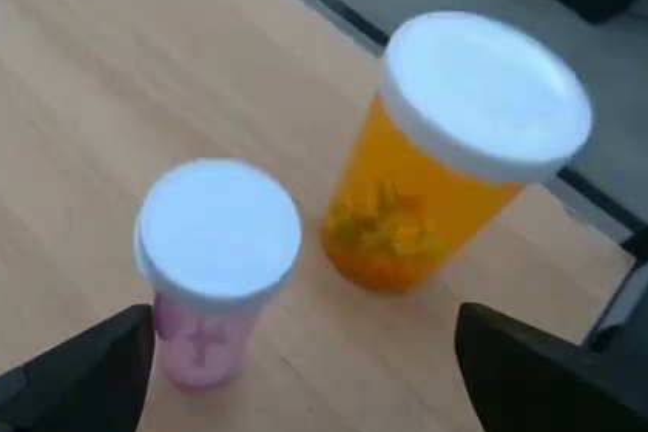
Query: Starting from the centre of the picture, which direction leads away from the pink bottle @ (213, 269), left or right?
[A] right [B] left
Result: A
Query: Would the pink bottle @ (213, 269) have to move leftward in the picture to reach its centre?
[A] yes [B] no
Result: B
